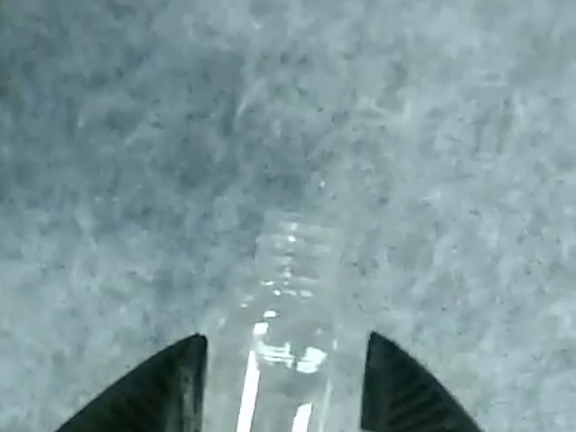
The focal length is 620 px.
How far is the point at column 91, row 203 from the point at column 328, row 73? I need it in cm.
It's about 6.2 centimetres.
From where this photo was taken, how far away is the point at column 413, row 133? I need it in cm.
I'd say 14.4 centimetres.
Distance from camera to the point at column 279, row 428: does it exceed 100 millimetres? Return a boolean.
True
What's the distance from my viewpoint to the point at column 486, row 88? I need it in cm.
It's about 14.4 centimetres away.
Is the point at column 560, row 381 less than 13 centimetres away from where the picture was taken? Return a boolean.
False
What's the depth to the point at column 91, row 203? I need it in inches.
The depth is 5.6 inches.
